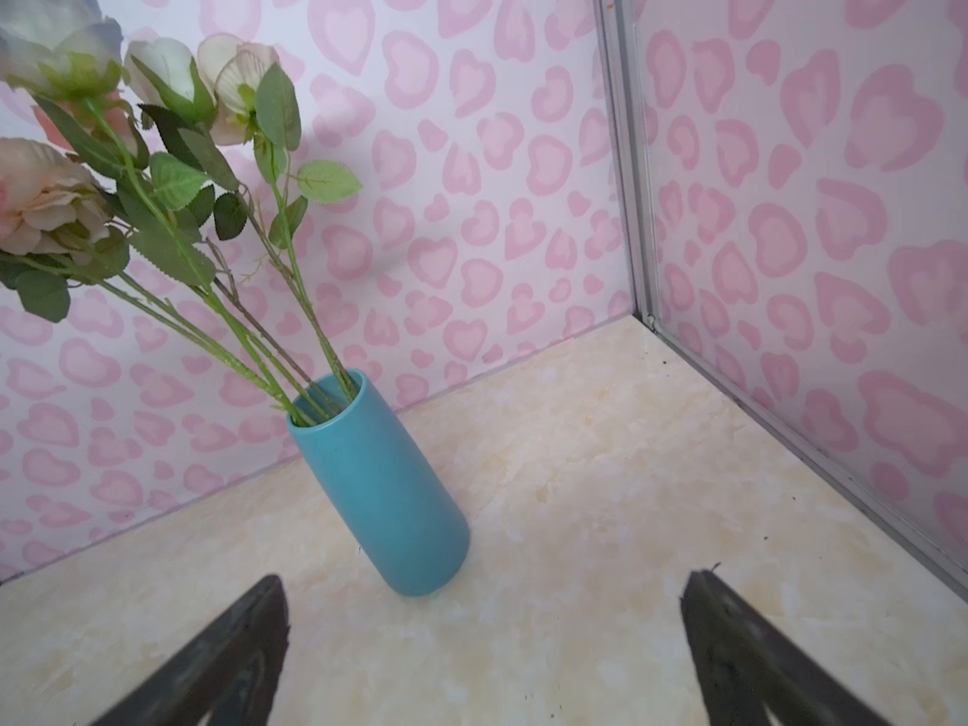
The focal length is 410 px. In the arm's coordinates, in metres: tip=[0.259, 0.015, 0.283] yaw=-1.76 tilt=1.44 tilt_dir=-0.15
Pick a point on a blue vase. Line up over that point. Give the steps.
Blue vase: at (377, 484)
Spot straight below the gripper: below the picture
Offset right in the picture ≈ -0.133 m
Offset up in the picture ≈ 0.172 m
Picture right, in the arm's axes = (cos(yaw), sin(yaw)) = (cos(-1.76), sin(-1.76)) = (-0.188, -0.982)
Picture up, in the arm's axes = (-sin(yaw), cos(yaw)) = (0.982, -0.188)
Move = offset right × picture right + offset up × picture up = -0.133 × (-0.188, -0.982) + 0.172 × (0.982, -0.188) = (0.194, 0.098) m
New position = tip + move = (0.259, 0.015) + (0.194, 0.098) = (0.453, 0.113) m
Length of the move = √(0.194² + 0.098²) = 0.217 m
Lined up already (within 0.02 m)? 0.217 ≥ 0.02, so no
